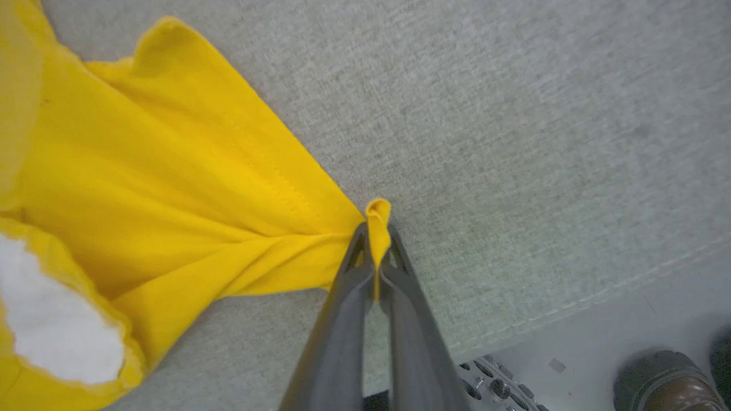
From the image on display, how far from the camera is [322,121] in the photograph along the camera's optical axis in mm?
126

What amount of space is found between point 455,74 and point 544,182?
5.9cm

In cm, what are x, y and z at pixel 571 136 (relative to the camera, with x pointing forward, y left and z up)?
(11.2, -8.3, 2.7)

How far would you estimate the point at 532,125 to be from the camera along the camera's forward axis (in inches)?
4.54

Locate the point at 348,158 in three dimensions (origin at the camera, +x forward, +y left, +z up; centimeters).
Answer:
(12.7, 0.8, 2.0)

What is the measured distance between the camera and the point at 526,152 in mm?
118

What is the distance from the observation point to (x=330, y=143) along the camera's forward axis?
0.13m

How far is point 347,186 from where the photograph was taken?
0.420 feet

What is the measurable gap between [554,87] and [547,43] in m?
0.02

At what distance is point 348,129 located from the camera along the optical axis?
0.12m

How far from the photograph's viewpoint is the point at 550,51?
109 millimetres

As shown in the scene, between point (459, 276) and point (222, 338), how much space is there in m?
0.12

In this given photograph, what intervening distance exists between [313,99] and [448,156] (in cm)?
6.5

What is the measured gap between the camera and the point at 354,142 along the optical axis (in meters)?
0.13
